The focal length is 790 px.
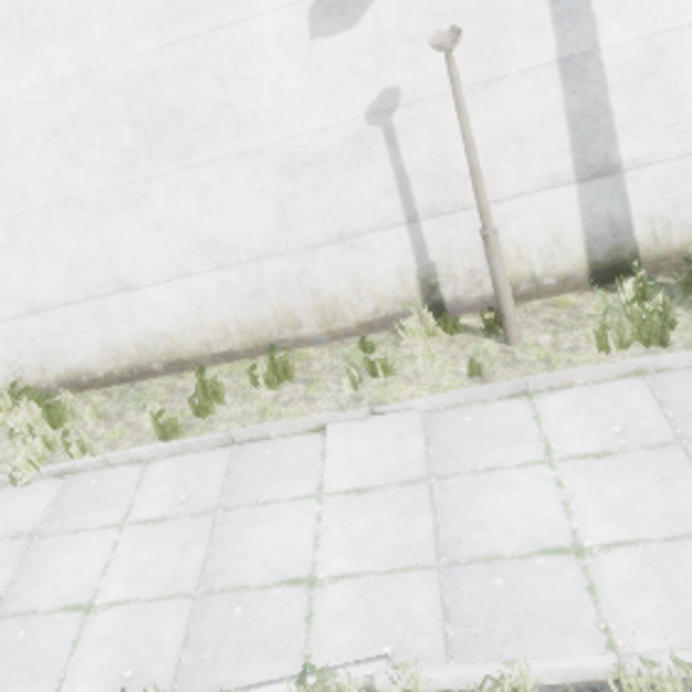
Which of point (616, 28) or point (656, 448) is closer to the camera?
point (656, 448)

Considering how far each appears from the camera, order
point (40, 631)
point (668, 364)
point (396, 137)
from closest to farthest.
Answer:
point (40, 631), point (668, 364), point (396, 137)

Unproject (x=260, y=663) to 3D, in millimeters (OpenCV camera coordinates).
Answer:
(-672, 2274, 5991)

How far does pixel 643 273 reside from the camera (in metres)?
8.82

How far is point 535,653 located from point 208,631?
7.88ft

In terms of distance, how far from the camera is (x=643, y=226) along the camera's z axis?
9014 mm

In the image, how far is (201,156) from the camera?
867cm

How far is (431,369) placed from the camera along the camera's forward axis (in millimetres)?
8779

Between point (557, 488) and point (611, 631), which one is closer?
point (611, 631)

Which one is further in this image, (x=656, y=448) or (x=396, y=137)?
(x=396, y=137)

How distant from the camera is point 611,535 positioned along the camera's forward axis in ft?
20.7

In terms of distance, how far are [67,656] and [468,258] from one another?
19.0 feet

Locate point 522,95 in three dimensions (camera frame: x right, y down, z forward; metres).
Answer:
(1.76, -2.62, 8.30)

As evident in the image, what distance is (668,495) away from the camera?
6527mm

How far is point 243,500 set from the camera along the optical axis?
300 inches

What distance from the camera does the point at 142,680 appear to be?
19.9 feet

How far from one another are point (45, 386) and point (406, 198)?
17.8 feet

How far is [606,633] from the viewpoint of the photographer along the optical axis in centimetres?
563

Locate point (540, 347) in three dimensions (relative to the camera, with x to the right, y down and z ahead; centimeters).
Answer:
(192, -4, 865)

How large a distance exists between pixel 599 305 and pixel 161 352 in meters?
5.14

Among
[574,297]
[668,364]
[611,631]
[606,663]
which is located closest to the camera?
[606,663]

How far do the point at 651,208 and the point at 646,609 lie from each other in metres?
4.67

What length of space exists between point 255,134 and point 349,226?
1.50 m
